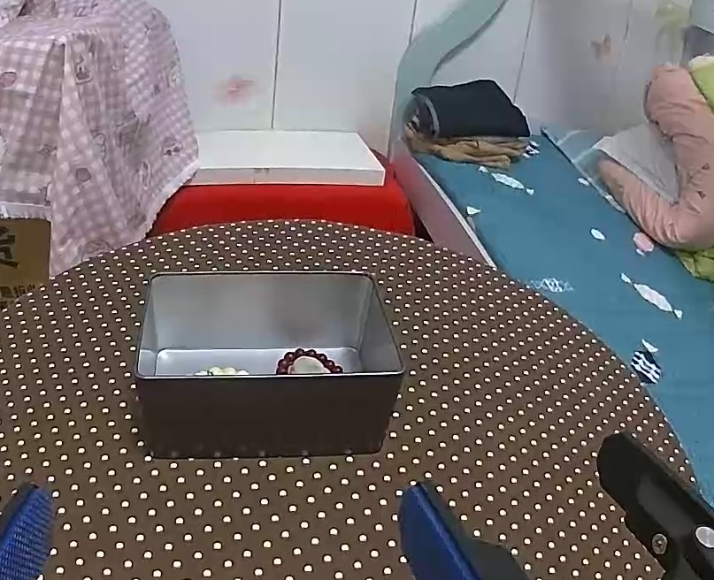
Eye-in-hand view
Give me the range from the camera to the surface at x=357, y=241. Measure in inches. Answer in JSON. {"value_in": 21.1}
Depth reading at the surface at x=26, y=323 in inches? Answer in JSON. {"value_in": 14.8}
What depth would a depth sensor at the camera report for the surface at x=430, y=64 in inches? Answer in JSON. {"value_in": 64.6}
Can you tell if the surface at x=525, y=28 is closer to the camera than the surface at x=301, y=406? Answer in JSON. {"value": false}
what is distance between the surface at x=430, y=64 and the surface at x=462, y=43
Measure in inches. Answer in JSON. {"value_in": 5.2}
